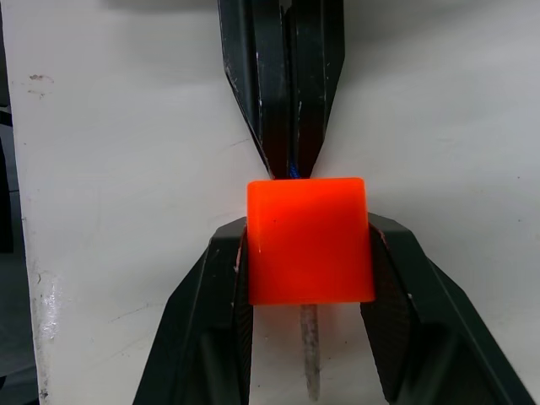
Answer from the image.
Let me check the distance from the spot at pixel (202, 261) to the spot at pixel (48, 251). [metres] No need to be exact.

approximately 0.06 metres

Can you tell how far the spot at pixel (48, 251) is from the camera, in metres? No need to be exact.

approximately 0.10 metres

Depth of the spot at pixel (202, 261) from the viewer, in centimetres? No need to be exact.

approximately 7 centimetres

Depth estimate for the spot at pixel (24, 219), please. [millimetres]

approximately 101 millimetres

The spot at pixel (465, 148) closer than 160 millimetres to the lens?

yes

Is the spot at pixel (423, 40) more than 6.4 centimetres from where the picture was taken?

yes

